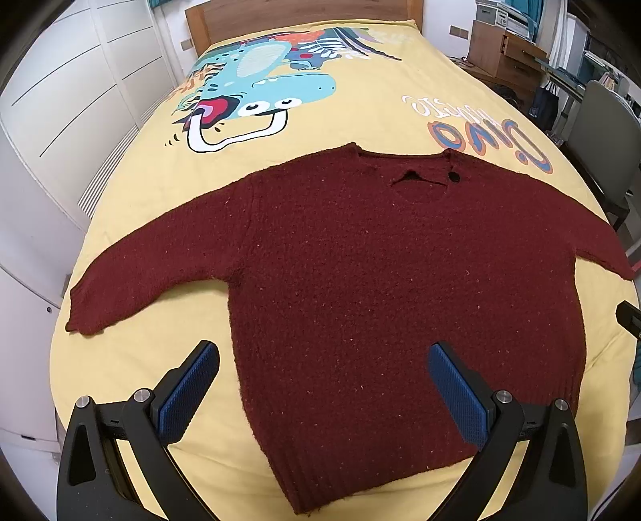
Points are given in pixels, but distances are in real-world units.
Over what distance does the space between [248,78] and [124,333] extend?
88.9cm

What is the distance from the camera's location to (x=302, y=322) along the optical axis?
0.801 ft

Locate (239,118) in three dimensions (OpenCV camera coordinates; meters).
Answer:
(-0.204, -0.381, 0.506)

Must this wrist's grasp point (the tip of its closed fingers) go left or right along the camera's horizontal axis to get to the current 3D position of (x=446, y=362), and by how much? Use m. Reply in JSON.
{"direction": "right", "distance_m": 0.054}

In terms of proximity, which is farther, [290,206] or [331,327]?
[290,206]

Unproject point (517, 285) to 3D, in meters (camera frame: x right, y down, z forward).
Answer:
(0.262, 0.017, 0.260)

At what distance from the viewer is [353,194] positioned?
0.328 metres

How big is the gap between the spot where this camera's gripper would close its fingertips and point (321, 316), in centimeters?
11.6

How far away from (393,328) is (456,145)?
40.2 cm

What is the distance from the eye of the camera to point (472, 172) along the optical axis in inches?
13.34

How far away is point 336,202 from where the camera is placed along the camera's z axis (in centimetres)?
32.2

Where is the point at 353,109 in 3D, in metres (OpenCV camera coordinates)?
(0.070, -0.370, 0.476)

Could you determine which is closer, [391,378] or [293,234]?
[391,378]

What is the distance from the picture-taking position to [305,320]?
24.5 centimetres

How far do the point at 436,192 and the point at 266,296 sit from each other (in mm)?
277

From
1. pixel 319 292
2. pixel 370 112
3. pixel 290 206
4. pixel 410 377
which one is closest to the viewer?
pixel 410 377

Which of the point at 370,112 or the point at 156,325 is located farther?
the point at 370,112

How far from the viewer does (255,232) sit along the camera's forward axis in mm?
303

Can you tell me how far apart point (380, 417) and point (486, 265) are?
0.739 feet

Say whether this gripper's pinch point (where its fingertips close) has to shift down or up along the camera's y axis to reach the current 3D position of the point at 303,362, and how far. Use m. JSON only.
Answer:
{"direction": "down", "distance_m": 0.049}

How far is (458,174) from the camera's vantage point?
0.335m

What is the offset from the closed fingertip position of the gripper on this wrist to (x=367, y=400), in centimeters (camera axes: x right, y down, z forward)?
(4.1, 8.1, 7.1)

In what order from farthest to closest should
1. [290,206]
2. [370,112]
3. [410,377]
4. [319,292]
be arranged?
[370,112] > [290,206] > [319,292] > [410,377]

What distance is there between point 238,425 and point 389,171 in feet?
1.275

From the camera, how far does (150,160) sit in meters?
0.491

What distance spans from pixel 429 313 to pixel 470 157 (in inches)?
12.18

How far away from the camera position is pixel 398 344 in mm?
227
